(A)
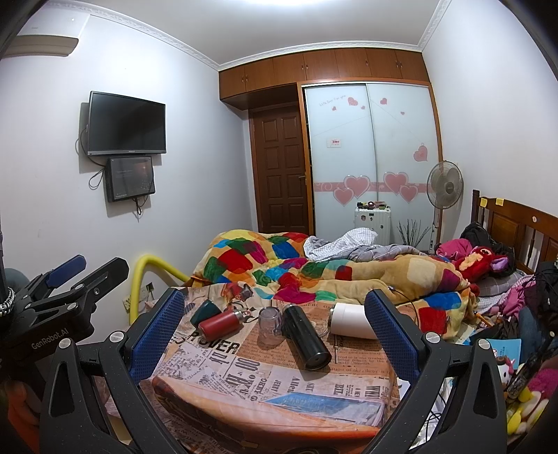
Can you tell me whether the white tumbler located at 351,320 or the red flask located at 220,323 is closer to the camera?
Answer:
the white tumbler
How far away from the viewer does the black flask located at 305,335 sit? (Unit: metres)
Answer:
0.444 metres
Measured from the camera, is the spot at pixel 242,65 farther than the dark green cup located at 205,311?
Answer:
yes
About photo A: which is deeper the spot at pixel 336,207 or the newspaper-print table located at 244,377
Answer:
the spot at pixel 336,207
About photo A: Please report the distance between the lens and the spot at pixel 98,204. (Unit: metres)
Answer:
1.039 metres
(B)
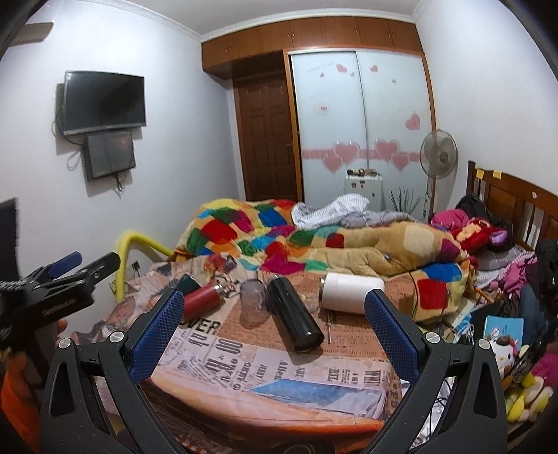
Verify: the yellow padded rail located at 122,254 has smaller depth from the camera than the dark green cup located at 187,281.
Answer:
no
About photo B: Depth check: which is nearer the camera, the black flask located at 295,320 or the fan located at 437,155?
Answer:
the black flask
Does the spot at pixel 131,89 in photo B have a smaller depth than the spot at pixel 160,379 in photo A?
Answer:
no
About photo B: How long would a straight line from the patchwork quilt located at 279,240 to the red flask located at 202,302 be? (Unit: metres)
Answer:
0.540 metres
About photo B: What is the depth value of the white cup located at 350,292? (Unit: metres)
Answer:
0.410 metres
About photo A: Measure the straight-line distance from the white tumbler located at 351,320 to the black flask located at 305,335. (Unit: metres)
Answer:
0.114 metres
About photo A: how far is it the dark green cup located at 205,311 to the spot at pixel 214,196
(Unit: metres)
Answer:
1.947 metres
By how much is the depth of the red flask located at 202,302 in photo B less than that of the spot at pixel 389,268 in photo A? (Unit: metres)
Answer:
0.290 metres
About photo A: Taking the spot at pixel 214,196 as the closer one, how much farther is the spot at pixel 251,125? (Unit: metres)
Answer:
0.579 metres
